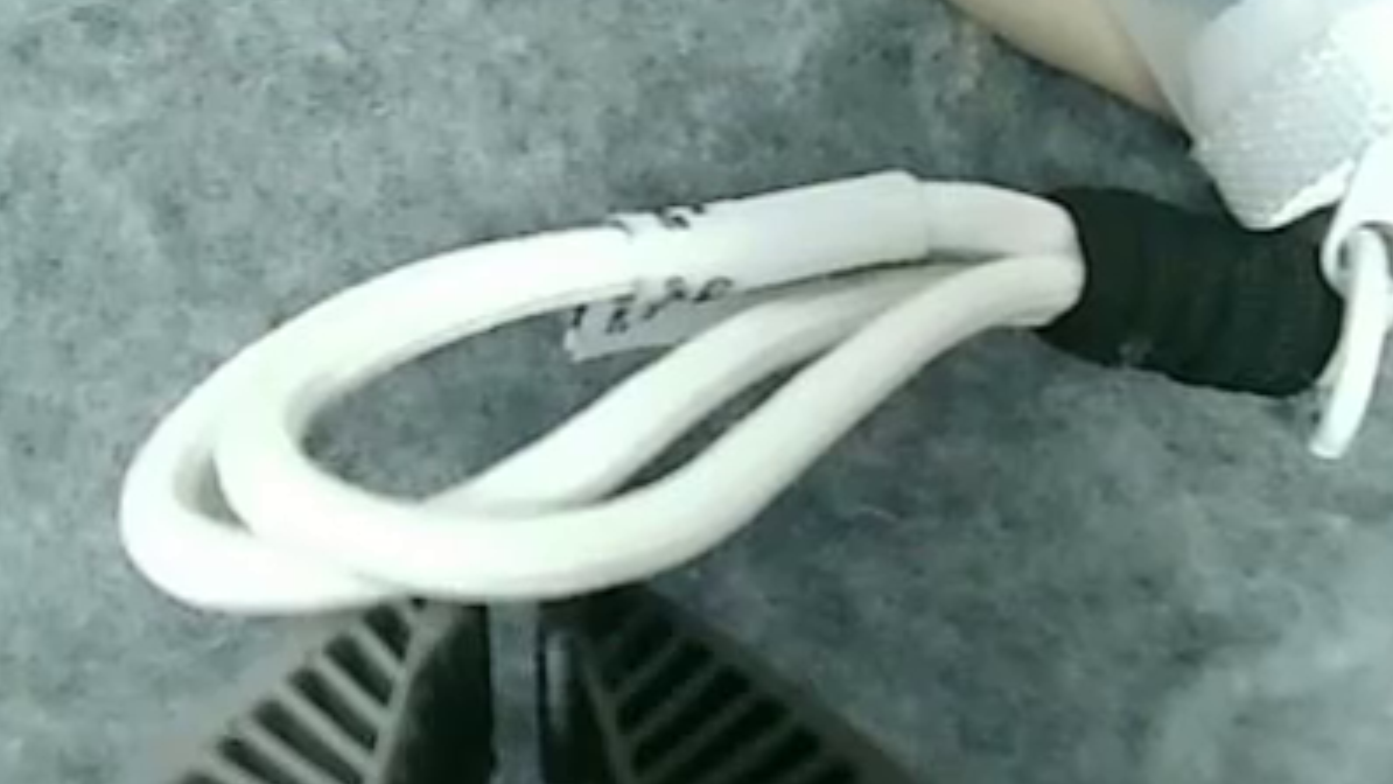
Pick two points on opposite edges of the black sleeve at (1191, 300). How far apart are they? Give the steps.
Actual size: about 1.5 cm
Edge pixels: (1182, 383), (1201, 213)
Size in pixels = sqrt((1201 - 1182)^2 + (383 - 213)^2) = 171 px
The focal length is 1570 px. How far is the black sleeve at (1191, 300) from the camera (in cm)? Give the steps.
Depth = focal length * actual size / size in pixels = 1570 * 1.5 / 171 = 13.8 cm
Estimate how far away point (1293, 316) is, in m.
0.141
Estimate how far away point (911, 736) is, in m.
0.142
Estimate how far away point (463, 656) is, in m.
0.118
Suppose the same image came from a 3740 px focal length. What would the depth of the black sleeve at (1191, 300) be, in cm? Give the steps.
Depth = focal length * actual size / size in pixels = 3740 * 1.5 / 171 = 32.8 cm
